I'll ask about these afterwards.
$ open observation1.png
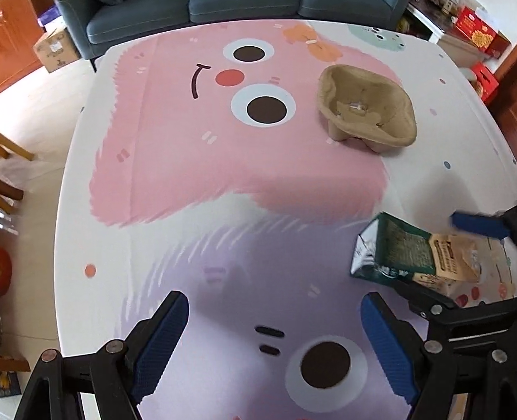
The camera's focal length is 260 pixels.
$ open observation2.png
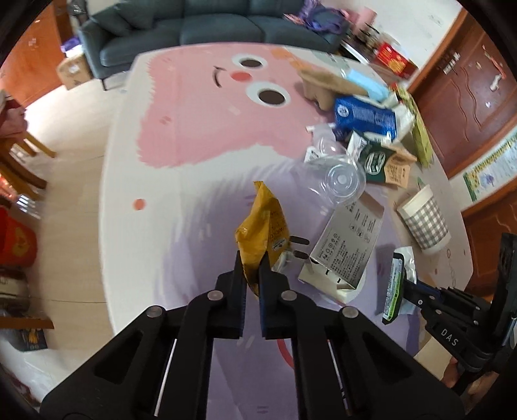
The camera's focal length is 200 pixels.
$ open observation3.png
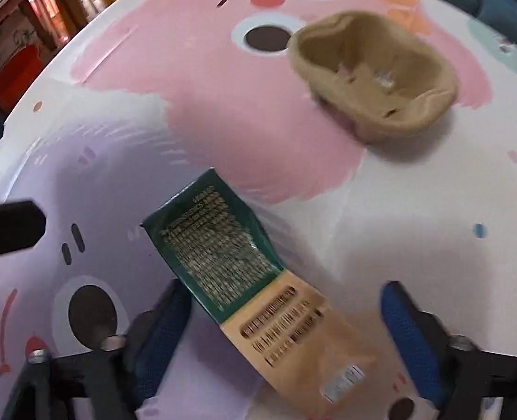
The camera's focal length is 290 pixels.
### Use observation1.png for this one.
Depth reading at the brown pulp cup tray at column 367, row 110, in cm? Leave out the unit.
26.4

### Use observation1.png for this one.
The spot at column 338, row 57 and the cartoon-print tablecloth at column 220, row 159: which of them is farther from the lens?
spot at column 338, row 57

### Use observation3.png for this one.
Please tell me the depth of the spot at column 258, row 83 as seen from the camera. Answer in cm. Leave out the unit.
22.8

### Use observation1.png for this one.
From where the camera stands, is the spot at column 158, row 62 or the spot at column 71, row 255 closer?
spot at column 71, row 255

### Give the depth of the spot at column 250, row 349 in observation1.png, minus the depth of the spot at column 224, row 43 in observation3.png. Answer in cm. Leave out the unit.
-6.8

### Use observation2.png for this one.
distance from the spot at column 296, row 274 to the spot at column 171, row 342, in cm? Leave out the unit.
14.6

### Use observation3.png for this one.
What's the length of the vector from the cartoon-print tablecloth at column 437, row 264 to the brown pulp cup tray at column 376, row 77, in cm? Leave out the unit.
15.2

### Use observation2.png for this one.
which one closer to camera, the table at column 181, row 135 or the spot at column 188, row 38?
table at column 181, row 135

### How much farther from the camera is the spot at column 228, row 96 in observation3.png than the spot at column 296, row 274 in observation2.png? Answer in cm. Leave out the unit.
4.2

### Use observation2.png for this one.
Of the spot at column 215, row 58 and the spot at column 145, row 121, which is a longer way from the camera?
spot at column 215, row 58

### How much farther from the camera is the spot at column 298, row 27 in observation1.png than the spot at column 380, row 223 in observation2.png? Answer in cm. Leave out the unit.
14.6

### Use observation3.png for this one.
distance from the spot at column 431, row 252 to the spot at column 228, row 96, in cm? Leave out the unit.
20.1

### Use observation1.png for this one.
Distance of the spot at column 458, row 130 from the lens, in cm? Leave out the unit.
28.0

